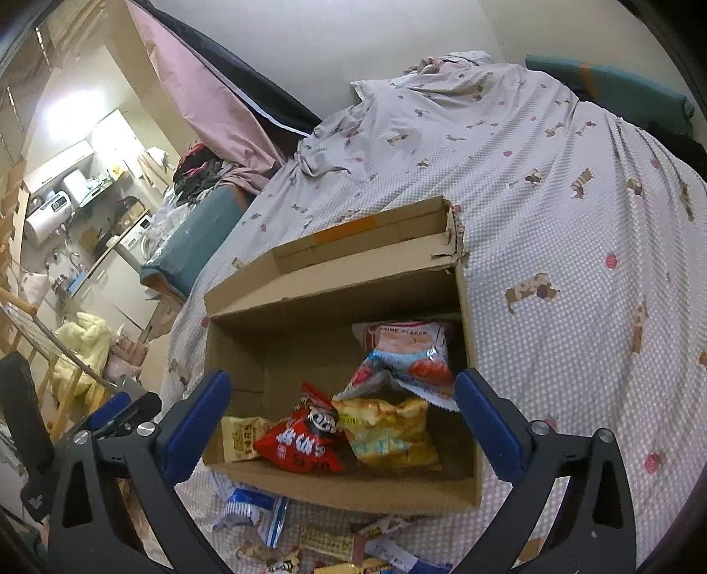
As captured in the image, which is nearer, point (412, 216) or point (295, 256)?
point (412, 216)

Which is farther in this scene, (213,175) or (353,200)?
(213,175)

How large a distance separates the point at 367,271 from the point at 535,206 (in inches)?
12.45

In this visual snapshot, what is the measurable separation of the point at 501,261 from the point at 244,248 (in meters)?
0.539

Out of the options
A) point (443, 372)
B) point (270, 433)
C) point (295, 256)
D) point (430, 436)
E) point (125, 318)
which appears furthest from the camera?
point (125, 318)

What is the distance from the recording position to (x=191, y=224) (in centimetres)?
60.3

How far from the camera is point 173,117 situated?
1140 millimetres

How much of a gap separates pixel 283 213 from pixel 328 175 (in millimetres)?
193

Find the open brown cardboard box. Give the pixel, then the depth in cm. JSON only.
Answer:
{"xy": [336, 486], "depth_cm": 20.4}

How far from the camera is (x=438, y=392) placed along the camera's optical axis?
0.660ft

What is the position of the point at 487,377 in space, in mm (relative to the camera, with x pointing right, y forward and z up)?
(153, 249, -88)

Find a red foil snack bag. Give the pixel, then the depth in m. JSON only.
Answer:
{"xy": [295, 446], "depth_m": 0.240}

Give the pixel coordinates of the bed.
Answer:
(575,230)

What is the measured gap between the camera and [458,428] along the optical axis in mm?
225

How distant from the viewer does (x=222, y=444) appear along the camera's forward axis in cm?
26.3

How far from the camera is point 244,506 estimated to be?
204 millimetres

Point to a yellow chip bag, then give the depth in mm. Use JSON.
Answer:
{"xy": [384, 432], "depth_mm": 207}

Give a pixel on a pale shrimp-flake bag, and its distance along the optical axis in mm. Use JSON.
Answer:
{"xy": [407, 353], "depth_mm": 211}

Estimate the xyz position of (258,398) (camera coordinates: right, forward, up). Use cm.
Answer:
(-11.4, 34.0, -14.4)

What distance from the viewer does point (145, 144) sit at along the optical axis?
2.113 m

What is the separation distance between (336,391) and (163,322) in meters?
2.401

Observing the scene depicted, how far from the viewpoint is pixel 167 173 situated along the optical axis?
7.761 feet
